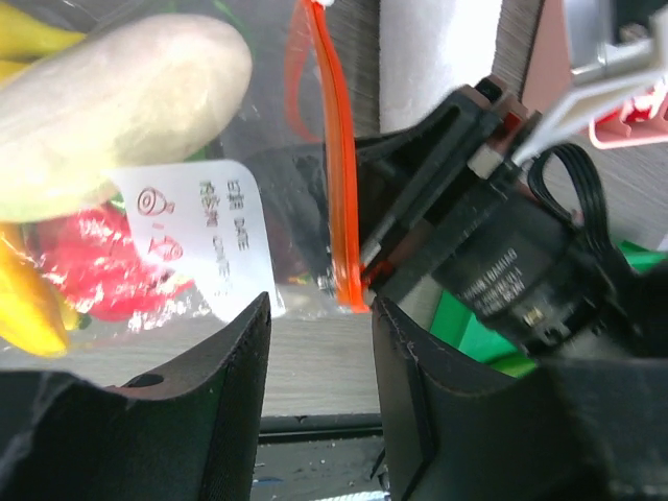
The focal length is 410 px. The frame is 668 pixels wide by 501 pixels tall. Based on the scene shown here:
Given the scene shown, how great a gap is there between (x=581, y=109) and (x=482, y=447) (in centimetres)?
12.2

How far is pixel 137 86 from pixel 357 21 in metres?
0.183

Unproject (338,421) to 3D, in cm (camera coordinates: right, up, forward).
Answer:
(0.4, -20.5, 49.9)

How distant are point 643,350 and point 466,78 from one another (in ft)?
0.685

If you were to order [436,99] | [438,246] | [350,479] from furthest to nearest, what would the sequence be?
[350,479]
[436,99]
[438,246]

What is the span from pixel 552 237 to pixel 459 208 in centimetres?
4.1

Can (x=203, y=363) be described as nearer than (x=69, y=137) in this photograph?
Yes

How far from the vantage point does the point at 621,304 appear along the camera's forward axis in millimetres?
142

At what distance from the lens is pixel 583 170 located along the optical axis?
0.487 feet

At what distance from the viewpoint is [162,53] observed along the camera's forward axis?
0.170 m

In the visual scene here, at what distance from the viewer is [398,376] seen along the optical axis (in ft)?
0.301

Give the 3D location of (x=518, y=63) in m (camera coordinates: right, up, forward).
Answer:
(0.165, 0.171, 0.366)

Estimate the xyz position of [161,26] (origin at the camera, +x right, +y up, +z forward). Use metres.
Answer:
(-0.074, 0.096, 0.172)

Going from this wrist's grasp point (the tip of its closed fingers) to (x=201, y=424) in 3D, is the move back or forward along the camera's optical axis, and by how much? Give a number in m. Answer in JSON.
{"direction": "back", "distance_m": 0.087}

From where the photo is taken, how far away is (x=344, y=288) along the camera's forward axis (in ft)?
0.526

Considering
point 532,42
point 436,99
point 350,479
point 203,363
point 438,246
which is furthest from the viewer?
point 350,479

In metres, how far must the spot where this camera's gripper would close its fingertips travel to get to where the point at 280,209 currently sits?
0.055

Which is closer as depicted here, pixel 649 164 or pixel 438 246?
pixel 438 246

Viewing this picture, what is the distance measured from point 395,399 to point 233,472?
3.9cm

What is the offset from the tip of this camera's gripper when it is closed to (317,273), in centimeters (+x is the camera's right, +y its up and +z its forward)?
(-0.4, 0.9, 3.3)

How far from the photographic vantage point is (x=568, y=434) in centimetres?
3.5

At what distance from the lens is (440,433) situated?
0.061 m

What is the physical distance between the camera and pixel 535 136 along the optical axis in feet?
0.443

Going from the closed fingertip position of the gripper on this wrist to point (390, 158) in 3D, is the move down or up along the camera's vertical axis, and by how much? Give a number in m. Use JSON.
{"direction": "up", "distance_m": 0.054}

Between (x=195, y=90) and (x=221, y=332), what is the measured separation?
0.120 metres

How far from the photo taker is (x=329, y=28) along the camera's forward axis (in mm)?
285

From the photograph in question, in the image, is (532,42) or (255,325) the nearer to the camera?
(255,325)
